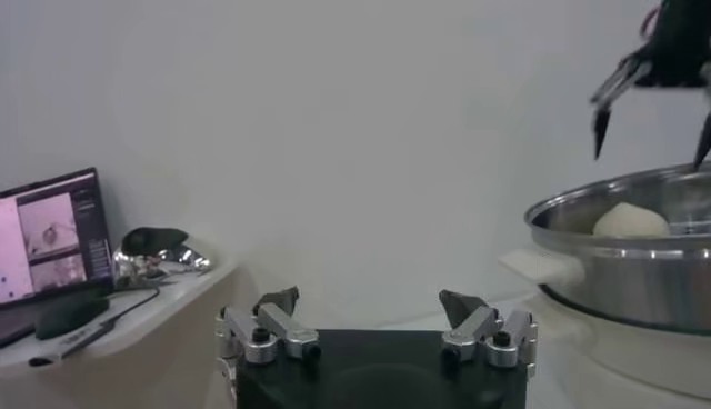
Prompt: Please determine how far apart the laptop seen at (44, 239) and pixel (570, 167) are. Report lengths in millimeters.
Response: 1019 mm.

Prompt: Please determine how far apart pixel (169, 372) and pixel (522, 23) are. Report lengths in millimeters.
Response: 990 mm.

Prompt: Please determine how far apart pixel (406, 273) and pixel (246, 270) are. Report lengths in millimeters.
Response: 322 mm.

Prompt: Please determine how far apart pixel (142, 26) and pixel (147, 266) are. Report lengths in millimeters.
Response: 454 mm.

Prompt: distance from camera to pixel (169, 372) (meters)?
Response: 0.790 m.

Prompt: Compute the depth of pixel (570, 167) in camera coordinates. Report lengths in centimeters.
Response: 66.0 cm.

